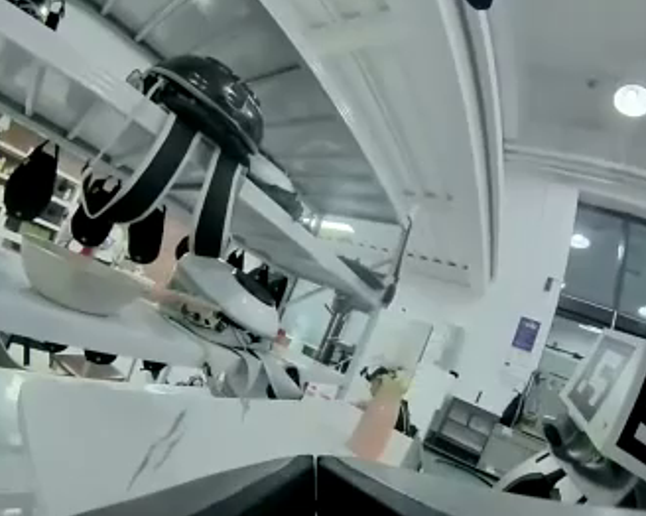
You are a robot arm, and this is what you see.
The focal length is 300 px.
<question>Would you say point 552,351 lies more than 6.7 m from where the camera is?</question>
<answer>No.</answer>
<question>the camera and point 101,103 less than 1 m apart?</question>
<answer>Yes.</answer>
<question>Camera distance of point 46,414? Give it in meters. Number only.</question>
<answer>0.18</answer>
